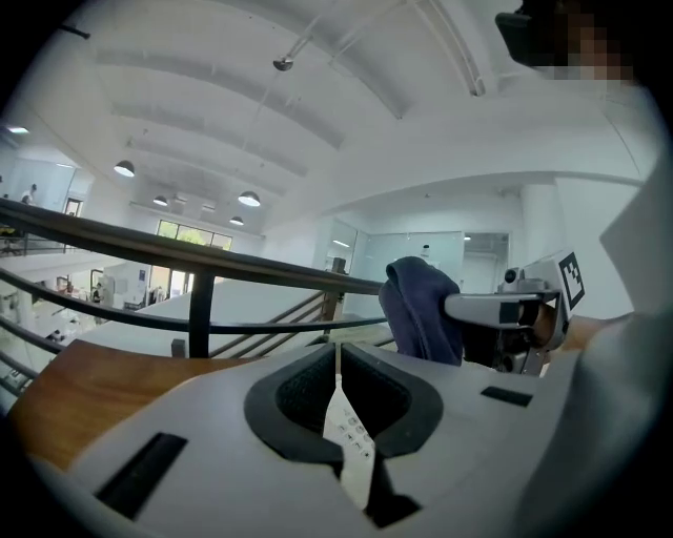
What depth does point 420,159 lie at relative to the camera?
7.113 feet

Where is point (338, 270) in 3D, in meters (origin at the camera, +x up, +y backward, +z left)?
(0.004, -2.849, 0.031)

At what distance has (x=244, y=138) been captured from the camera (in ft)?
10.54

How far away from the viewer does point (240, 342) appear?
1793 mm

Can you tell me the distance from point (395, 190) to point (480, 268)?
3516 mm

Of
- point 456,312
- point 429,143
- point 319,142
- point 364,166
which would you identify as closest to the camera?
point 456,312

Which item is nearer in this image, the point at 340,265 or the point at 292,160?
the point at 340,265

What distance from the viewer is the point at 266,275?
1.581 feet

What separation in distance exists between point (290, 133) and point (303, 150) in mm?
671

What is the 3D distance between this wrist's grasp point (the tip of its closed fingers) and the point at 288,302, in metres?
2.51

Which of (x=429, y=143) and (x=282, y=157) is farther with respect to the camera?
(x=282, y=157)

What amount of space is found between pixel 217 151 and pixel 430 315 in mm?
6292

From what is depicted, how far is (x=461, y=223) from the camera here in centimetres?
364.4

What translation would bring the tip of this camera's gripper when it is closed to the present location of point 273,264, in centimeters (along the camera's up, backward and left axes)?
(7.5, -38.9, 22.5)

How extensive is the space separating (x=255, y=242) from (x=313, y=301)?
15.499 ft

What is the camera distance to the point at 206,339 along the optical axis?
0.38m

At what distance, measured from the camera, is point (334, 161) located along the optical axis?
13.141 feet

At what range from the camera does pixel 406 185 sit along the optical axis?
2.33 meters

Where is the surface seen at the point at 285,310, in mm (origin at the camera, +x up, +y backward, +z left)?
(-620, -2359, 845)

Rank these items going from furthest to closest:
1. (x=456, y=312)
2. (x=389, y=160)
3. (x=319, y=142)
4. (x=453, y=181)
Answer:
(x=319, y=142), (x=389, y=160), (x=453, y=181), (x=456, y=312)

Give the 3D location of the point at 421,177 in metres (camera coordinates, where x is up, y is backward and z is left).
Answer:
(1.493, -2.144, -1.289)

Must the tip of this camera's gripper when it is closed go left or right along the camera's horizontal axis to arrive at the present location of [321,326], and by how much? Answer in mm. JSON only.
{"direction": "left", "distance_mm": 92}

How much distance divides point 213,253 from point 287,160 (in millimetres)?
5469

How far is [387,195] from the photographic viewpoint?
2.75m

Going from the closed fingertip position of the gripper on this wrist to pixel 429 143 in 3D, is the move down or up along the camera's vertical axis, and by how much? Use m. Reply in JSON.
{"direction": "up", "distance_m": 2.214}

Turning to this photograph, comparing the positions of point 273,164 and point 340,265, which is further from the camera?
point 273,164
